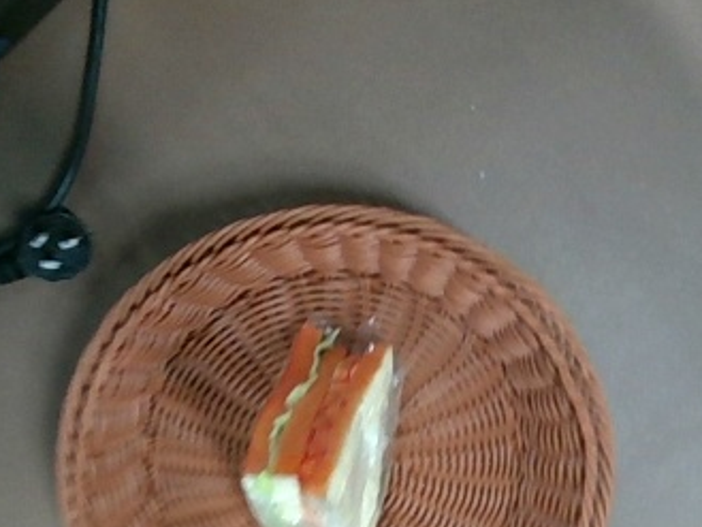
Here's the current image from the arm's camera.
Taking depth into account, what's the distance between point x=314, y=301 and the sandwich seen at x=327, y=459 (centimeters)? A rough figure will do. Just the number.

12

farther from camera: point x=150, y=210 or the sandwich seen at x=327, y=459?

point x=150, y=210

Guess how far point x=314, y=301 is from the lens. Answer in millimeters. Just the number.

454

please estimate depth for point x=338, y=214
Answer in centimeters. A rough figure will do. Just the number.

41

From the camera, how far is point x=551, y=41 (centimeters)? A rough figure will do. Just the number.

46

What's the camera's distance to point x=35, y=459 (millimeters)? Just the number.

473

